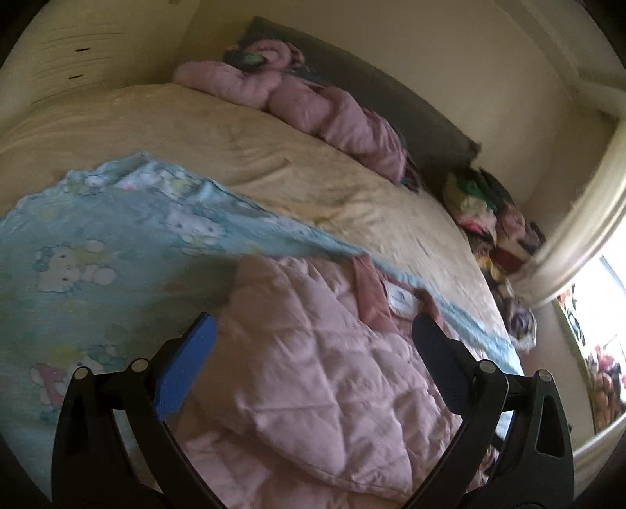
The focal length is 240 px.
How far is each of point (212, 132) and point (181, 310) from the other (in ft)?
2.054

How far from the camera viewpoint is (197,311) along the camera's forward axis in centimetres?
25.1

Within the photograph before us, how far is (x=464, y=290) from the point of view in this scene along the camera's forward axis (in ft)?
2.365

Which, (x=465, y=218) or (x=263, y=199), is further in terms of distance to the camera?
(x=465, y=218)

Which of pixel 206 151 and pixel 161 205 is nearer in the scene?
pixel 161 205

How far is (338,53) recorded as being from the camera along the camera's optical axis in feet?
4.572

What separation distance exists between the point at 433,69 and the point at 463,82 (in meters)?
0.295

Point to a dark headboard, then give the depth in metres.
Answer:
(411, 114), 1.537 metres

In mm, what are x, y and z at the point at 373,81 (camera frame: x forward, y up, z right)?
(1463, 1271, 464)

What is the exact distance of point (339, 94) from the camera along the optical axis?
1048mm

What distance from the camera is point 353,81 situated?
4.797 feet

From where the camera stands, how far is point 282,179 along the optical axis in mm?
608

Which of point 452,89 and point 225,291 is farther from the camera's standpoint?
point 452,89

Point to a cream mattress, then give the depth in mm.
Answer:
(195, 129), 611 mm

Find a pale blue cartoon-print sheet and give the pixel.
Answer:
[98, 243]

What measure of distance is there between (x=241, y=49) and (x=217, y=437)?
1.605 metres

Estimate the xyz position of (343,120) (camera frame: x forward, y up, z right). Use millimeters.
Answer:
(1043, 627, 153)

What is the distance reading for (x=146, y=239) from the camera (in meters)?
0.275

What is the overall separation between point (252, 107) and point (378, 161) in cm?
70.0

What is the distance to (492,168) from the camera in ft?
5.791
